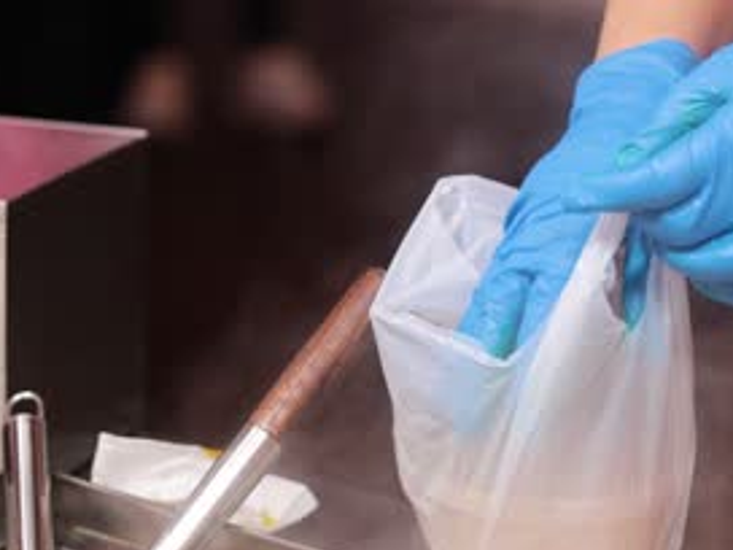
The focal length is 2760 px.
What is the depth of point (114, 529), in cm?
152.2
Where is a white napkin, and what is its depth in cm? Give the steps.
Position in the image: (184, 475)
Endpoints: (98, 454), (313, 510)
Apparent size = √((313 − 98)² + (510 − 454)²) = 222 px
True size ≈ 13.0 cm
Distance from the camera = focal length × true size / apparent size = 2760 × 13.0 / 222 = 161.6 cm
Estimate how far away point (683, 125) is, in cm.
143.1
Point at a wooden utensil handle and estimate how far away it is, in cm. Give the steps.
Position in the image: (319, 357)
Endpoints: (265, 430), (381, 270)
Apparent size = √((381 − 265)² + (430 − 270)²) = 198 px
True size ≈ 10.5 cm
Distance from the camera = focal length × true size / apparent size = 2760 × 10.5 / 198 = 146.4 cm
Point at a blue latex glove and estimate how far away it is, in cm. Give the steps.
Position in the image: (543, 198)
Endpoints: (489, 351), (658, 41)
Apparent size = √((658 − 489)² + (351 − 41)²) = 353 px
True size ≈ 19.2 cm
Distance from the camera = focal length × true size / apparent size = 2760 × 19.2 / 353 = 150.1 cm
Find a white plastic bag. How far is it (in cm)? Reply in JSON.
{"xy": [540, 421], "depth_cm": 141.3}
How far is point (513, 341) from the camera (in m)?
1.453
